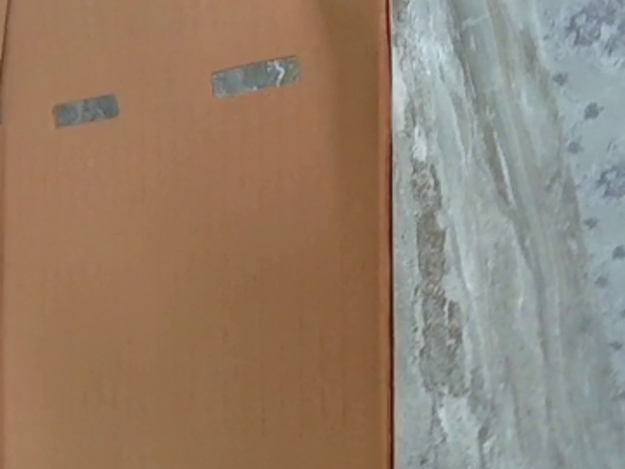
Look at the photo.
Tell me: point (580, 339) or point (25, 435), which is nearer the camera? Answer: Point (25, 435)
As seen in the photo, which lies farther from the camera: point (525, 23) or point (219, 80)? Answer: Point (525, 23)
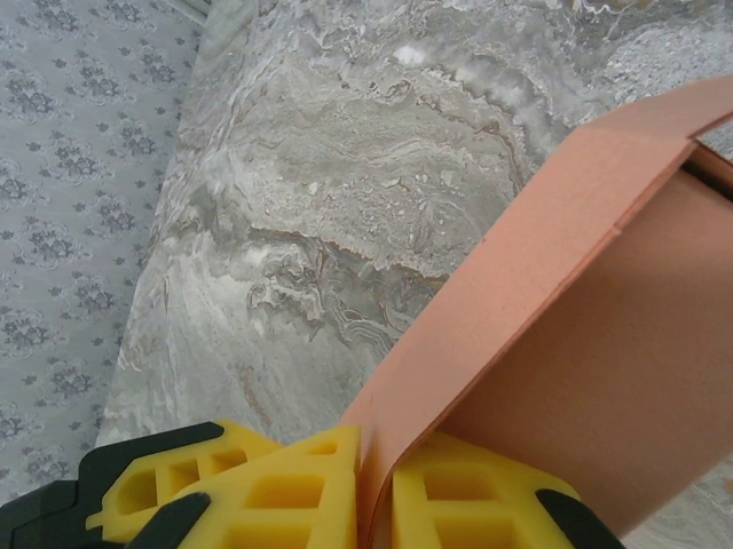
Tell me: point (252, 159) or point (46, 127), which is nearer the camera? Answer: Point (252, 159)
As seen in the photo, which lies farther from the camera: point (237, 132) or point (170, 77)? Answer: Point (170, 77)
